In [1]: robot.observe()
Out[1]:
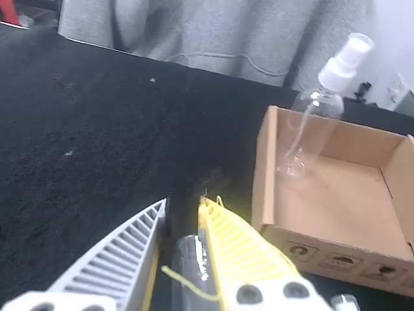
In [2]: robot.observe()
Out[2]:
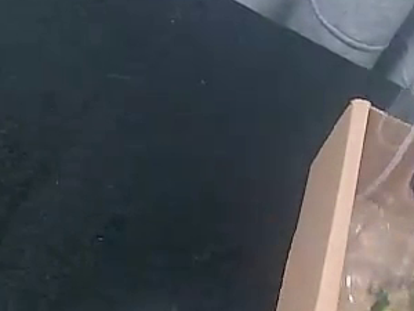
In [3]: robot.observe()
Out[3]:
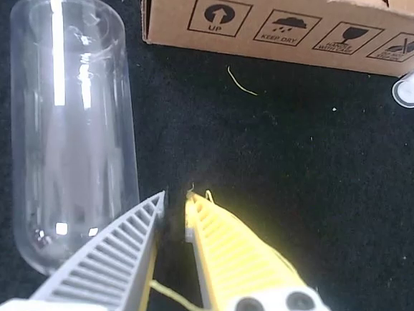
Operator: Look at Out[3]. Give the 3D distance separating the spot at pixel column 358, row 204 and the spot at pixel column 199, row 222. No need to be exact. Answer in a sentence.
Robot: The distance from the spot at pixel column 358, row 204 to the spot at pixel column 199, row 222 is 10 centimeters.
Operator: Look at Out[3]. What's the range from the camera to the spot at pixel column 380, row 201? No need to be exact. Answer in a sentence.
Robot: From the lens, the spot at pixel column 380, row 201 is about 17 centimeters away.
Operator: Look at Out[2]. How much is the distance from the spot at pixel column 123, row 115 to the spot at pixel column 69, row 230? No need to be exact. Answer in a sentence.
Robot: From the spot at pixel column 123, row 115 to the spot at pixel column 69, row 230 it is 8 centimeters.
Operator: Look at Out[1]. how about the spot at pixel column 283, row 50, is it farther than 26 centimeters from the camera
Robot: Yes.
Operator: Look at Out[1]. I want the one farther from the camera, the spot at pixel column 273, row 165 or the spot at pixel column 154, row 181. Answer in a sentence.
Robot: In terms of distance to the camera, between the spot at pixel column 273, row 165 and the spot at pixel column 154, row 181 the larger belongs to the spot at pixel column 154, row 181.
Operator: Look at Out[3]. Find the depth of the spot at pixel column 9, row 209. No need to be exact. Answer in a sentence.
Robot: The spot at pixel column 9, row 209 sits 13 centimeters from the camera.
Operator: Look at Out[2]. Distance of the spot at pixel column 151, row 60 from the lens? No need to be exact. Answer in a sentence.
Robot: The distance from the camera to the spot at pixel column 151, row 60 is 35 centimeters.
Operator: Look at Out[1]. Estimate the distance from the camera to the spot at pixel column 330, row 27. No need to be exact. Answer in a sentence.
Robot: The spot at pixel column 330, row 27 is at a depth of 50 centimeters.
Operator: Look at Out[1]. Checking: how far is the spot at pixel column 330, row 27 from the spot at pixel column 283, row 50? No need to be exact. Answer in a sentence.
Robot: The real-world distance between the spot at pixel column 330, row 27 and the spot at pixel column 283, row 50 is approximately 8 centimeters.
